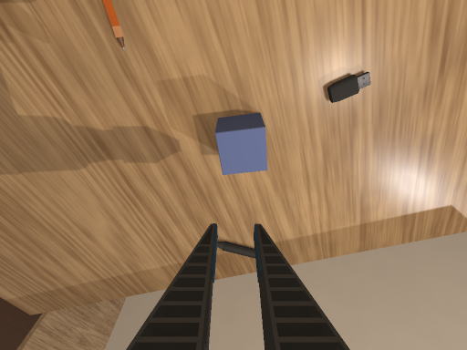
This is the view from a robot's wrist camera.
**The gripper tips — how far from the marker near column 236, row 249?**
20.2 cm

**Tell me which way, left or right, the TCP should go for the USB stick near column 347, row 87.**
right

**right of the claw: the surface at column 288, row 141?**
yep

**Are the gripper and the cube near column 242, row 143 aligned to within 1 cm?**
nope

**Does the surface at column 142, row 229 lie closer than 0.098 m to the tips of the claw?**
nope

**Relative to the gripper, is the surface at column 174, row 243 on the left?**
yep

